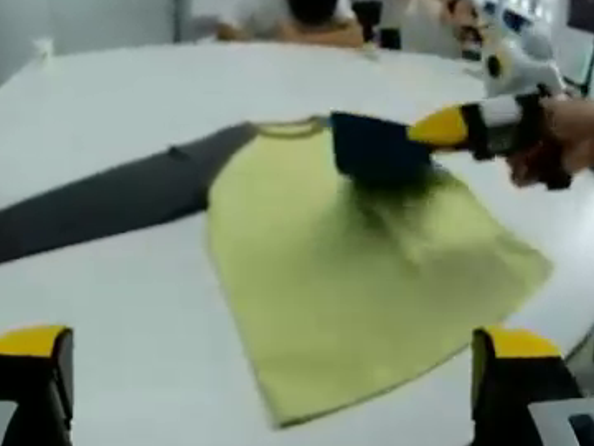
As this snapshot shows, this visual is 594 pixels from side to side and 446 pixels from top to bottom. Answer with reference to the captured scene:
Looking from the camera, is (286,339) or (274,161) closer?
(286,339)

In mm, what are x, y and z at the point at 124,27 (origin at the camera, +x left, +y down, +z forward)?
(1281, -1444, 2100)

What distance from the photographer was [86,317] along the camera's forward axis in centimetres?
24.8

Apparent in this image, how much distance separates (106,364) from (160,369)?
4.3 cm

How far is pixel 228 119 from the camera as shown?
23.30 inches

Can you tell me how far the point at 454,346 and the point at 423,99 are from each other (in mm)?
826

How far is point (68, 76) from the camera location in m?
0.691

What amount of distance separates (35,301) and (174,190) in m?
0.213

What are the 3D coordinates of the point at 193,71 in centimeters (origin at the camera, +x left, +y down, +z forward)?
(26.1, -38.2, 80.9)

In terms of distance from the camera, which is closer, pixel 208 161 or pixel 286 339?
pixel 286 339

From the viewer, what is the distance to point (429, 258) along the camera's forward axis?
378 millimetres

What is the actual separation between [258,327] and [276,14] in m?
1.251

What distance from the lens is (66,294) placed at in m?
0.259

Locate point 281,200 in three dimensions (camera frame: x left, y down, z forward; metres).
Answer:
(0.019, -0.027, 0.423)

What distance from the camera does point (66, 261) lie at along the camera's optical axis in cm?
28.6

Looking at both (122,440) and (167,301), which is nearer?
(122,440)

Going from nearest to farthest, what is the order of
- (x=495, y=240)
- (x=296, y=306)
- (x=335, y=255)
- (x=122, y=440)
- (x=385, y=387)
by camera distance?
(x=122, y=440)
(x=385, y=387)
(x=296, y=306)
(x=335, y=255)
(x=495, y=240)

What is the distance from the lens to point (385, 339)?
0.943 feet

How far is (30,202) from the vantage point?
0.332 m

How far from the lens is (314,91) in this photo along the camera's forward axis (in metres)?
0.795

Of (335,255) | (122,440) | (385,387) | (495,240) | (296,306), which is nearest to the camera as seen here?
(122,440)

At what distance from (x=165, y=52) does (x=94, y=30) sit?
171.5cm

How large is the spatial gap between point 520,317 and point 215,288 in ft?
1.073
